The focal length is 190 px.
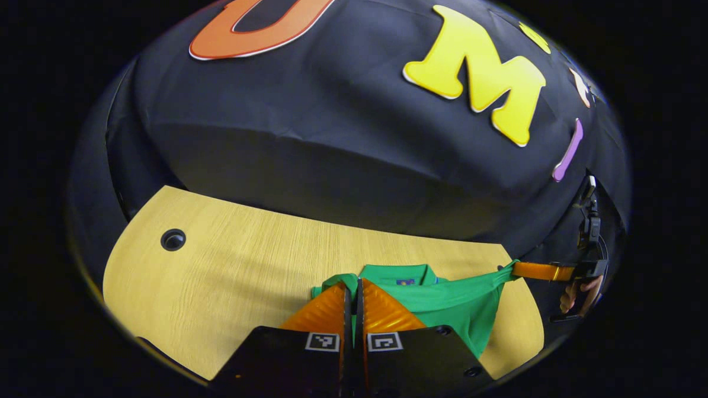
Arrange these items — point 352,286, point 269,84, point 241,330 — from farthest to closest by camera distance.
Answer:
point 269,84, point 241,330, point 352,286

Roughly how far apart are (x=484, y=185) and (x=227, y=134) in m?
0.549

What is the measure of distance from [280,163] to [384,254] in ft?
0.980

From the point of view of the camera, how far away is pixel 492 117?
272 mm

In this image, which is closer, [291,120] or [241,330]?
[241,330]

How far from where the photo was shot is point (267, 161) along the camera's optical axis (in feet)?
1.001

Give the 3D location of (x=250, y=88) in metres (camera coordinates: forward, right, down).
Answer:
(0.224, -0.168, -0.206)

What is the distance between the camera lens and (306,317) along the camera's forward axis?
0.085 m

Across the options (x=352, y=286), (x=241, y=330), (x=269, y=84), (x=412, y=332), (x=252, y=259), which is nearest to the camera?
(x=412, y=332)

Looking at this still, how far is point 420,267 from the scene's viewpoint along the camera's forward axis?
0.378 meters

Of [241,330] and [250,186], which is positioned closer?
[241,330]

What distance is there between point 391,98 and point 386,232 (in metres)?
0.342

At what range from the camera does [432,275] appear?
0.363m

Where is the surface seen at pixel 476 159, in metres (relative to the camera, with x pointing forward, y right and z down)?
(0.334, 0.258, -0.098)

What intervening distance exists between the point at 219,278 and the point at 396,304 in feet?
0.927

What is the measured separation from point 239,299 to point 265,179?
0.803 feet

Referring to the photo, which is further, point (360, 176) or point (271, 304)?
point (360, 176)

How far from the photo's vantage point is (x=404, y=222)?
43.6 centimetres

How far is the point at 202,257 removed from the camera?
0.235 metres

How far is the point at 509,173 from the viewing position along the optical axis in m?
0.349

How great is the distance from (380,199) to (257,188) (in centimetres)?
24.8

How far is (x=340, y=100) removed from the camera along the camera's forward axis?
0.843 feet

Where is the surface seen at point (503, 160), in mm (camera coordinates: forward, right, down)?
(329, 346, -106)
